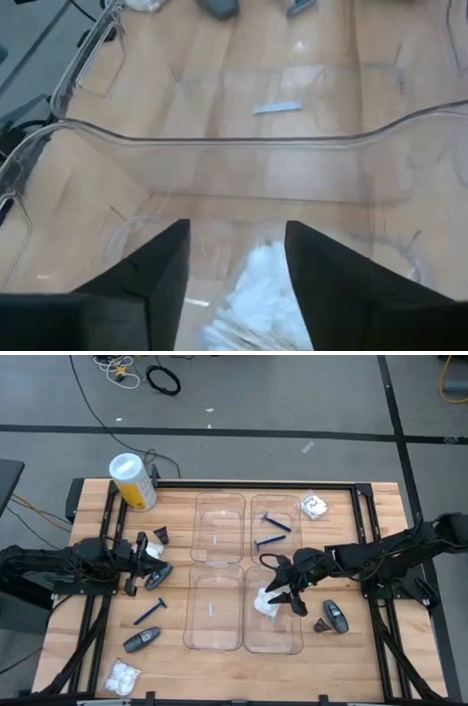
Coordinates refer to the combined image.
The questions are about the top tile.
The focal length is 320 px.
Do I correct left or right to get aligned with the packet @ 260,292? right
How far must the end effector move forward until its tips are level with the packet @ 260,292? roughly 5.5cm
